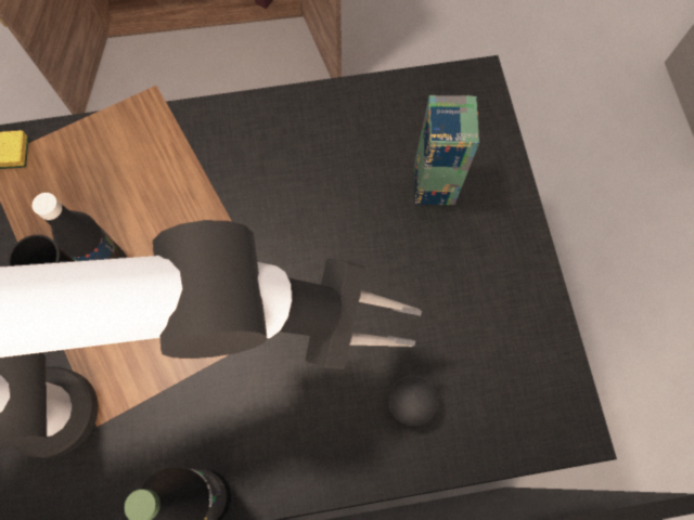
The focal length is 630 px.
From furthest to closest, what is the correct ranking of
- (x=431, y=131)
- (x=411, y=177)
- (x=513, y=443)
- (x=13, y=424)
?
(x=411, y=177)
(x=513, y=443)
(x=431, y=131)
(x=13, y=424)

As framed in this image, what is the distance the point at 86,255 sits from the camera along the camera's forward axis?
35.41 inches

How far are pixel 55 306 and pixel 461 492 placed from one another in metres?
1.35

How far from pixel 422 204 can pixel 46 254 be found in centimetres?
60.0

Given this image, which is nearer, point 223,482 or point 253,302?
point 253,302

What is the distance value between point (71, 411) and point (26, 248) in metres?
0.25

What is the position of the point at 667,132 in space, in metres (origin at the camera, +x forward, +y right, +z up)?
(1.971, 0.997, 0.396)

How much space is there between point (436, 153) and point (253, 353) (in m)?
0.41

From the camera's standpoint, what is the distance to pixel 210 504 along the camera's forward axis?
76.5cm

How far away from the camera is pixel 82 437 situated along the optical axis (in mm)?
909

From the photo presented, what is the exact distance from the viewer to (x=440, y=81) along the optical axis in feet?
3.72

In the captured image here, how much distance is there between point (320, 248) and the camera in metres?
1.03

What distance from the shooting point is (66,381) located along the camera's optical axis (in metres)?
0.92

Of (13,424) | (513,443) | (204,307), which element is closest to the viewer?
(204,307)

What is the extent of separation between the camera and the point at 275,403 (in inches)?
37.21

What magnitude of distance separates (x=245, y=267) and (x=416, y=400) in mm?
399

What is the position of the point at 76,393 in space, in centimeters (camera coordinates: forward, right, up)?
(91.4, -39.1, -19.3)

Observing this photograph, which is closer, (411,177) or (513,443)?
(513,443)

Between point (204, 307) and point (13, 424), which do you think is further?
point (13, 424)

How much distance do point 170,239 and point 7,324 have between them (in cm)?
14.8

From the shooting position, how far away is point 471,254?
1.02m

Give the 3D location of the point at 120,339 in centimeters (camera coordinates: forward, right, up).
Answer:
(55.3, -19.7, -7.0)

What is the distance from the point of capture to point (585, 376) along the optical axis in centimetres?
96.0
